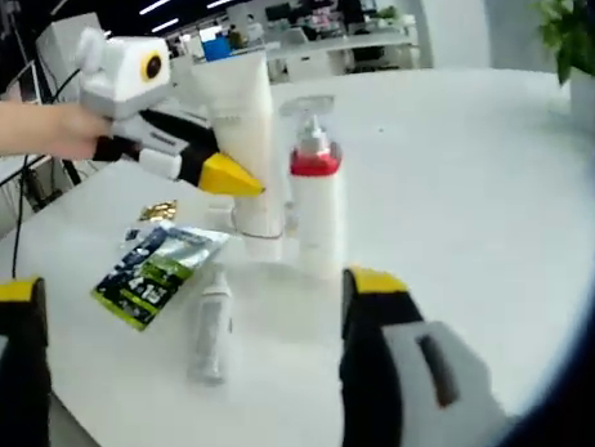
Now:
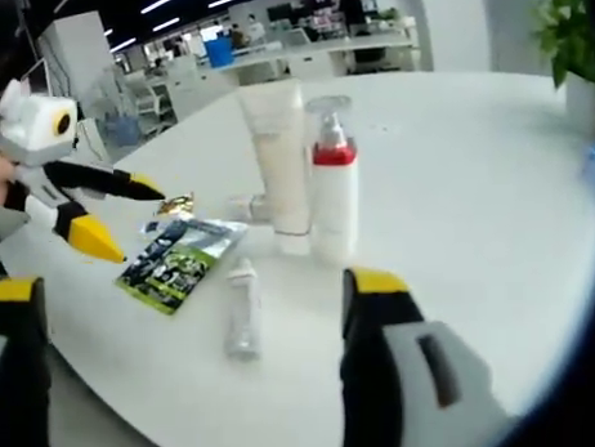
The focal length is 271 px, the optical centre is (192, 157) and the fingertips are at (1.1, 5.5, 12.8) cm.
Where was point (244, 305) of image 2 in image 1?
[214, 326]
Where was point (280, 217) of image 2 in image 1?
[250, 219]
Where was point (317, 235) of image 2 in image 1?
[298, 249]
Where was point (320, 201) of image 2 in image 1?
[300, 212]
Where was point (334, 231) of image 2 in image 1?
[316, 244]
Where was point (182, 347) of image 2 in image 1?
[152, 364]
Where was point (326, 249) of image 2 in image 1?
[308, 264]
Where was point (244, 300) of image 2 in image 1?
[215, 321]
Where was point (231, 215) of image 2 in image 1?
[212, 224]
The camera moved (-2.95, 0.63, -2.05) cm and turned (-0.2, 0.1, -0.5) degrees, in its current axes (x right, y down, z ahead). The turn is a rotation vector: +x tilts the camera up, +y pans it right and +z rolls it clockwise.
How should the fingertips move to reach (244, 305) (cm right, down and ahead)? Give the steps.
In image 1: (214, 326)
Lens distortion: too large to triangulate
Estimated depth ~ 20.6 cm
Right of the camera ~ 4.5 cm
Down from the camera ~ 12.9 cm
From the fingertips = (right, down, depth) - fingertips = (4.5, 12.9, 20.6) - (1.1, 5.5, 12.8) = (3.4, 7.4, 7.8) cm
If I closed now, would that point be between the fingertips? no
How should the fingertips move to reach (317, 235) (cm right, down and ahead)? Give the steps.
In image 1: (298, 249)
Lens distortion: too large to triangulate
Estimated depth ~ 24.1 cm
Right of the camera ~ 12.4 cm
Down from the camera ~ 7.8 cm
From the fingertips = (right, down, depth) - fingertips = (12.4, 7.8, 24.1) - (1.1, 5.5, 12.8) = (11.3, 2.3, 11.3) cm
If I closed now, would that point be between the fingertips? no
